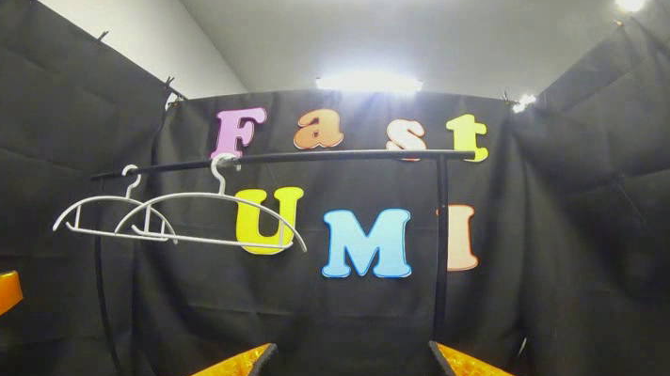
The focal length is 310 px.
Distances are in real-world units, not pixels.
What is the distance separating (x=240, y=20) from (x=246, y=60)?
0.62 metres

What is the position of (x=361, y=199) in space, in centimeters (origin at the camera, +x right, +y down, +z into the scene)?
(10.4, 5.1, 117.0)

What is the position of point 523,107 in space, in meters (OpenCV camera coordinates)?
(0.822, -0.436, 1.112)

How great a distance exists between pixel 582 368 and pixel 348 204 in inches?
42.67

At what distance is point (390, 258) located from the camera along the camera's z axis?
1.05m

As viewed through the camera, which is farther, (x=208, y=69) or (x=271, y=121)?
(x=208, y=69)

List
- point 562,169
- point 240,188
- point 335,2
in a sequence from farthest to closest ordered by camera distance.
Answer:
point 335,2 > point 240,188 > point 562,169

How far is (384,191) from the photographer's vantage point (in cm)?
117.4

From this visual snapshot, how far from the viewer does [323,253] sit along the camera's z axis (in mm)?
1082

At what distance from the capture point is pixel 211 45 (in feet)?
8.55

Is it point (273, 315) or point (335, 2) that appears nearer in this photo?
point (273, 315)

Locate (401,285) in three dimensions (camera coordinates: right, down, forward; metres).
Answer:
(0.235, 0.392, 1.004)

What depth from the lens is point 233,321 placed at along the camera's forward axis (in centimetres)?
95.0

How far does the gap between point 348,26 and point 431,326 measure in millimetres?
2664

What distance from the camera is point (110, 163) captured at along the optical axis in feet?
3.49

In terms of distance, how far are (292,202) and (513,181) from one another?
2.947 ft

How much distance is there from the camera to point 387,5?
2068 millimetres

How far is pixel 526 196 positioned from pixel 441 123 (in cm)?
53.3

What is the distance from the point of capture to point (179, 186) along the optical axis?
123.7cm

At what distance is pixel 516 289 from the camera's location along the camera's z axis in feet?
2.98

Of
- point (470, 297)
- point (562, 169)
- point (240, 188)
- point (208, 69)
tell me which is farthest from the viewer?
point (208, 69)

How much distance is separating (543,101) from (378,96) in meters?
0.77

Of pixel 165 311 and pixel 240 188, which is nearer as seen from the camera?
pixel 165 311
